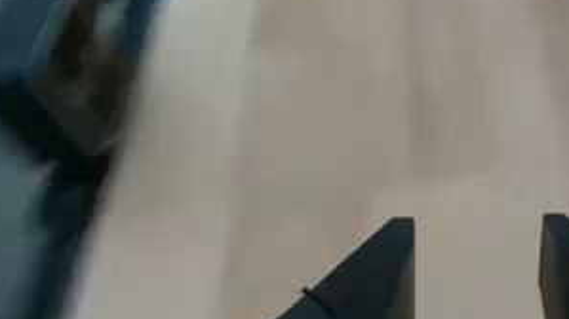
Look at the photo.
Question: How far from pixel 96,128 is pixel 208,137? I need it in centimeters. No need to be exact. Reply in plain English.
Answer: About 4 cm, straight-line.

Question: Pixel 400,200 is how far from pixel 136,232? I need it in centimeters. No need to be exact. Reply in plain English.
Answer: It's about 9 cm.

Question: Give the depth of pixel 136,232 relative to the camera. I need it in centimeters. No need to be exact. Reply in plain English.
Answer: The depth is 21 cm.

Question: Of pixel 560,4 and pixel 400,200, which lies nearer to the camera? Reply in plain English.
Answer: The nearer one is pixel 400,200.

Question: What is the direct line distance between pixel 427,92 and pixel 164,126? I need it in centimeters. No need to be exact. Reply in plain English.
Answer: It comes to 10 cm.

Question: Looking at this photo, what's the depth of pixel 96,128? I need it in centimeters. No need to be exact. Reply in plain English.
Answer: The camera is 22 cm from pixel 96,128.

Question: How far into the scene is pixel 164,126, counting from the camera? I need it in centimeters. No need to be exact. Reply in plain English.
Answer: Around 24 cm.

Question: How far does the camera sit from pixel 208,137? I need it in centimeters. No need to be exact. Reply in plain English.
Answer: That's 23 cm.

